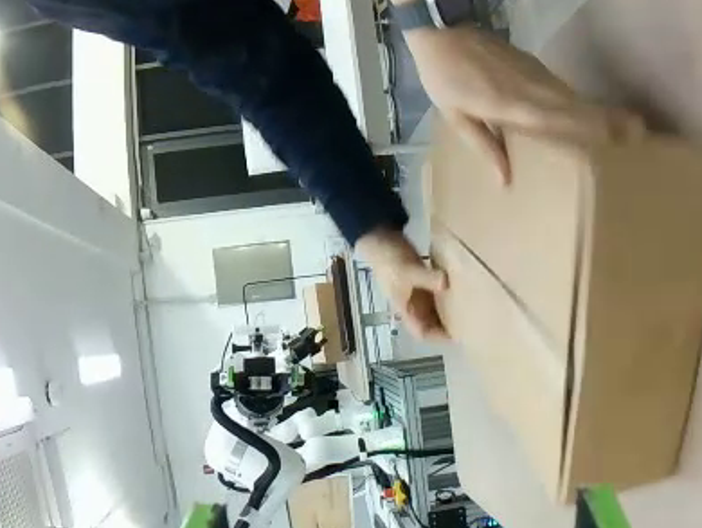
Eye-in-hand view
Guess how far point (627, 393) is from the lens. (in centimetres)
Around 42.5 centimetres
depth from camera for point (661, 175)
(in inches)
Around 15.0 inches
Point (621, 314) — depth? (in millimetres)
Around 404 millimetres
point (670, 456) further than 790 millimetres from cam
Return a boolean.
False
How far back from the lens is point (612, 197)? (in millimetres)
Around 380 millimetres
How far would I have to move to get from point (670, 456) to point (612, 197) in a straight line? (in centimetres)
Around 22.4 centimetres
